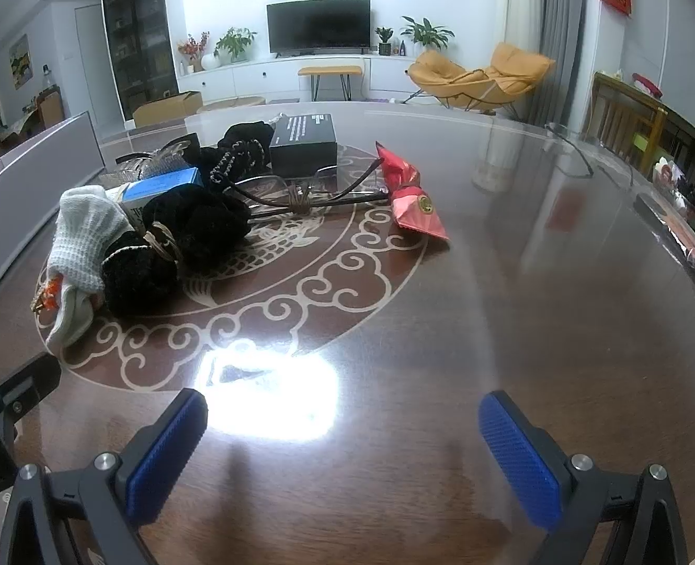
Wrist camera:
Not the pixel distance, the real one: how far is pixel (172, 275) from the red foil wrapper at pixel (412, 196)? Use inches. Digits only.
6.3
How far does the camera sit from pixel (139, 236)? Use inches. Digits only.
6.5
Can you tell how far the red foil wrapper at pixel (412, 196) is from the camera? Use inches. Digits only.
8.2
how much further is pixel (274, 182) than pixel (357, 301) from the cam
Use inches. Digits only.
4.0
What's the depth to pixel (295, 39)? Use inches. Digits only.
87.4
I need to know: is pixel (385, 44) nearer the camera than pixel (172, 275) is? True or false?
false
Please report the distance between the lens and pixel (216, 65). Use inches. Digits only.
92.6
